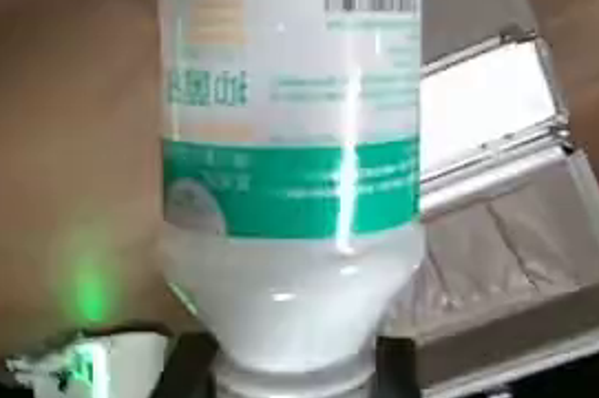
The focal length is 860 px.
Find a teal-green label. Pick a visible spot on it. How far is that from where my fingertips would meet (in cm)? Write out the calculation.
Where the fingertips would meet: at (298, 379), depth: about 15.6 cm
Teal-green label: at (255, 193), depth: about 12.7 cm
Forward = object depth - fingertip depth = 12.7 - 15.6 = -2.9 cm
Right of the fingertips: about -0.5 cm
Down from the fingertips: about -3.7 cm
Total distance = sqrt(forward^2 + right^2 + down^2) = sqrt((-2.9)^2 + (-0.5)^2 + (-3.7)^2) = 4.7 cm
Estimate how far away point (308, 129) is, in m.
0.126
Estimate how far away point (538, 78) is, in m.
0.587
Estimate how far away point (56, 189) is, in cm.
79.7
